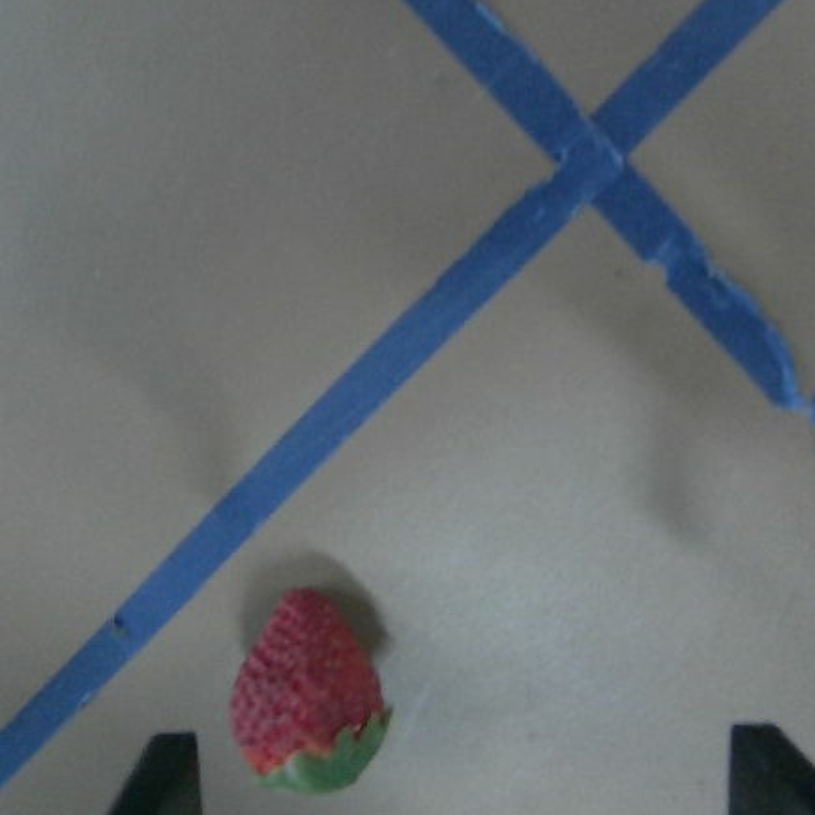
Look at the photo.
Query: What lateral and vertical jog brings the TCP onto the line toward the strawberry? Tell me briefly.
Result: That's 2.8 cm left and 0.5 cm up.
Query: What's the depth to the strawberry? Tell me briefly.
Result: It's roughly 16.6 cm from the lens.
